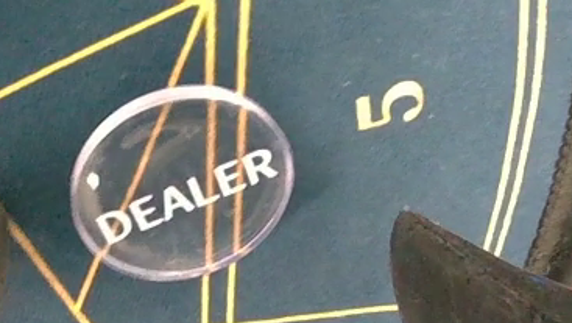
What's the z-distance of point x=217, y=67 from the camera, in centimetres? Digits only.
14.3

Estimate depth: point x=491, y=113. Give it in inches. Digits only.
6.9

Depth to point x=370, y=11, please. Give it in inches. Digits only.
5.8

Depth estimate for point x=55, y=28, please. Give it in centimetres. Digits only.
12.6

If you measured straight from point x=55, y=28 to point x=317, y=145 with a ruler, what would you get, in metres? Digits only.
0.067

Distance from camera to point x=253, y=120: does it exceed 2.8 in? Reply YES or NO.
YES.

